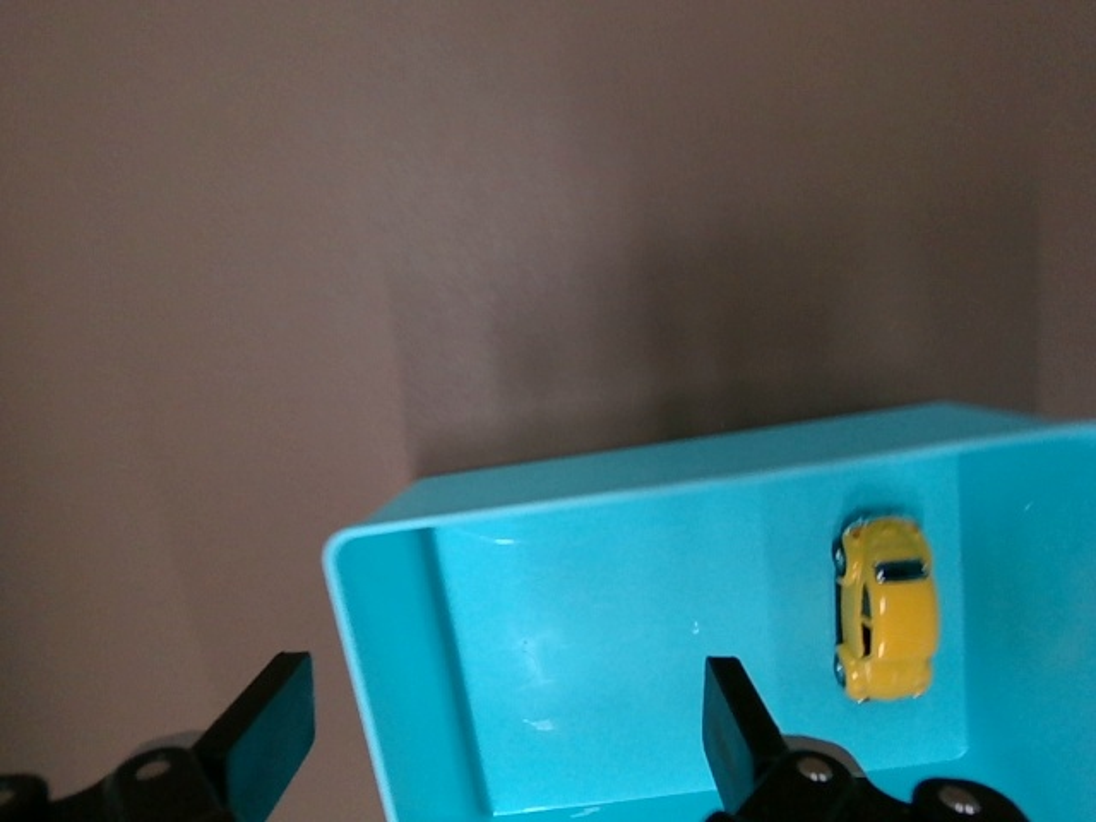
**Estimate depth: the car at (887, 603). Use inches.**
The depth is 13.1 inches.

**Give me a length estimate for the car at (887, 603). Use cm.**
It comes to about 9.7 centimeters.

